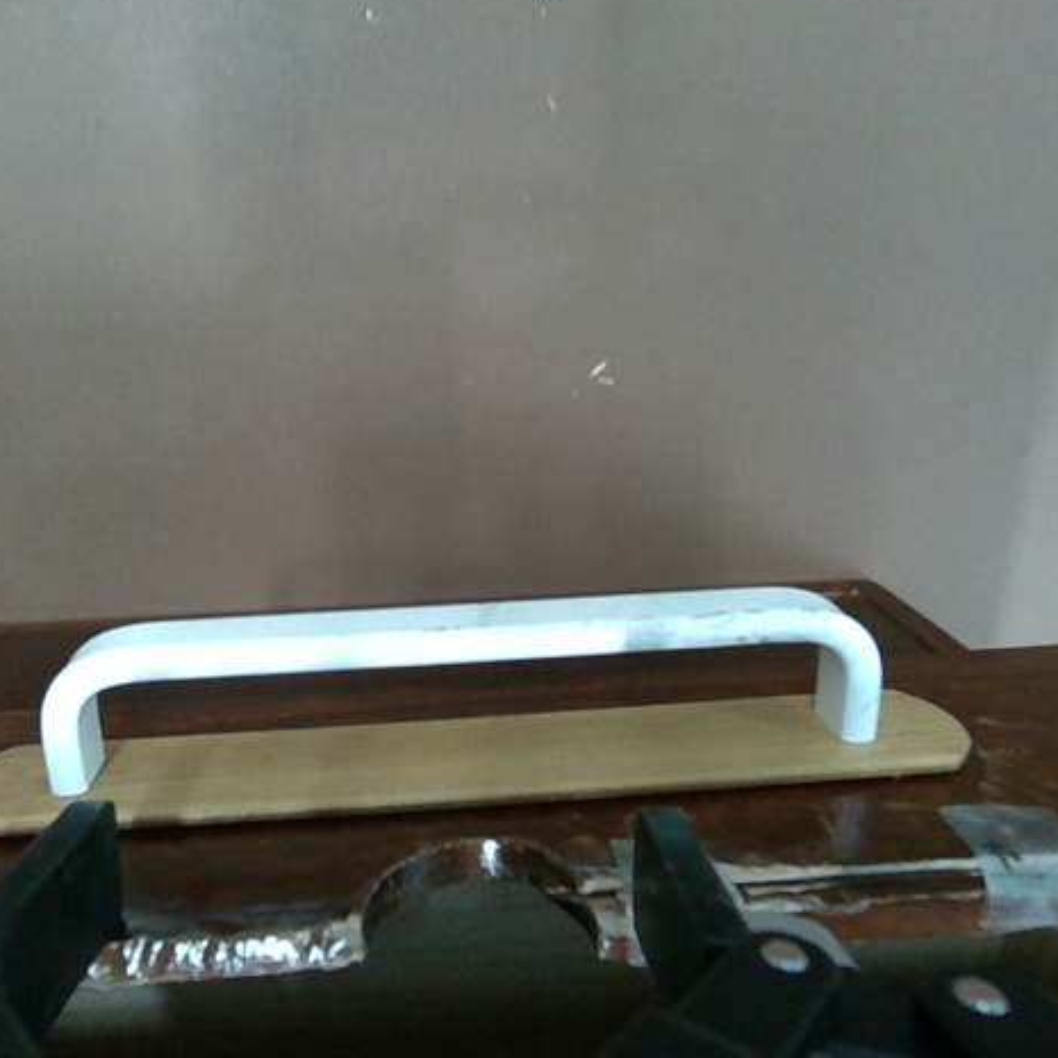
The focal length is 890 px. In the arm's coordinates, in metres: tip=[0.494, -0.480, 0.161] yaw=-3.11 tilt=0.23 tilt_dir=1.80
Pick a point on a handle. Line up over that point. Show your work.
Handle: at (733, 615)
Spot straight below the gripper: (375, 812)
Offset right in the picture: about 0.075 m
Offset up in the picture: about 0.035 m
Picture right, in the arm's axes = (cos(yaw), sin(yaw)) = (cos(-3.11), sin(-3.11)) = (-1.000, -0.032)
Picture up, in the arm's axes = (-sin(yaw), cos(yaw)) = (0.032, -1.000)
Move = offset right * picture right + offset up * picture up = 0.075 * (-1.000, -0.032) + 0.035 * (0.032, -1.000) = (-0.074, -0.037) m
Goal = tip + move = (0.494, -0.480) + (-0.074, -0.037) = (0.420, -0.517) m
Distance to move = sqrt((-0.074)^2 + (-0.037)^2) = 0.083 m
Lined up before the move (within 0.02 m)? 0.083 >= 0.02, so no
